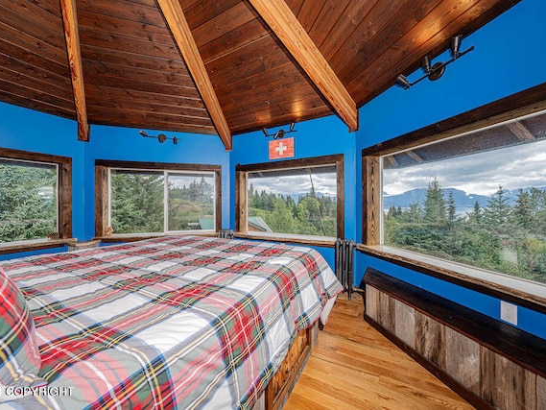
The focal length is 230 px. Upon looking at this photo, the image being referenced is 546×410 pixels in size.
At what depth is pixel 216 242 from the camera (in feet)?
8.06

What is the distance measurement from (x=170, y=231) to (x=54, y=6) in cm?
305

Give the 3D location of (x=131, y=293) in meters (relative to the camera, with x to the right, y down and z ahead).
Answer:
(-0.67, 0.42, 1.08)

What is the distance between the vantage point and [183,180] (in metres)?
4.08

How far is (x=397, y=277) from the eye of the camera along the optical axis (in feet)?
7.84

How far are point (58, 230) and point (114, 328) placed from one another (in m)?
3.72

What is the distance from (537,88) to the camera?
4.36 feet

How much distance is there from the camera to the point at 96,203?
361 centimetres

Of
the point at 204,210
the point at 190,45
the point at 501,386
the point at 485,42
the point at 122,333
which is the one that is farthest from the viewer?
the point at 204,210

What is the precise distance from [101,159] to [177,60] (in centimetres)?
198

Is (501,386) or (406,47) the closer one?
(501,386)

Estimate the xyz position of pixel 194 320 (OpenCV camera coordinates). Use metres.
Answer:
(-0.29, 0.43, 0.85)

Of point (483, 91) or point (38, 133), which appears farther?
point (38, 133)

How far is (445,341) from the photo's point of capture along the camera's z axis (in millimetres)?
1628

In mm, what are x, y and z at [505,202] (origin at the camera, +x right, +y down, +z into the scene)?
(1720, -21, 1717)

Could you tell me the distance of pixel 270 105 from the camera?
3.45m

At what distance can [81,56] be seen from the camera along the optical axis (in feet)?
9.38

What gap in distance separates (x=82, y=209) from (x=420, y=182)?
15.4 feet

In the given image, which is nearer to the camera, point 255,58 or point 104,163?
point 255,58

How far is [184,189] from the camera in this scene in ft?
13.5

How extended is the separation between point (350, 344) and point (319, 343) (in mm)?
279

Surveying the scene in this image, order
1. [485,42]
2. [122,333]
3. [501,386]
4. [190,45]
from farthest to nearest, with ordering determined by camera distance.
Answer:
[190,45] → [485,42] → [501,386] → [122,333]

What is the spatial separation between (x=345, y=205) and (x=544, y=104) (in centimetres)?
207
